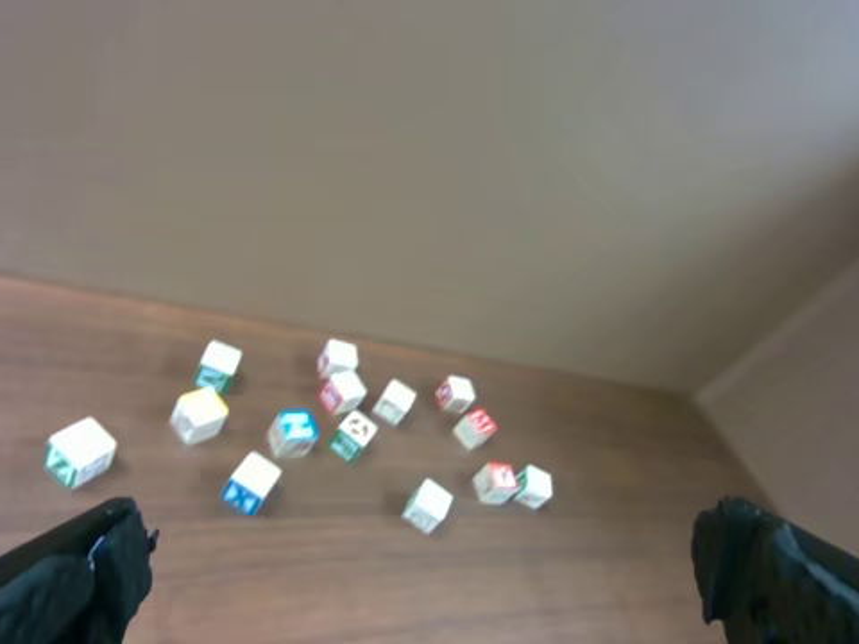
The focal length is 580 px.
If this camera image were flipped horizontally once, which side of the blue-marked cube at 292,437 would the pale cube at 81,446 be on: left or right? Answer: right
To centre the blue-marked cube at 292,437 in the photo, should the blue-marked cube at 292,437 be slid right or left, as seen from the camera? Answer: right
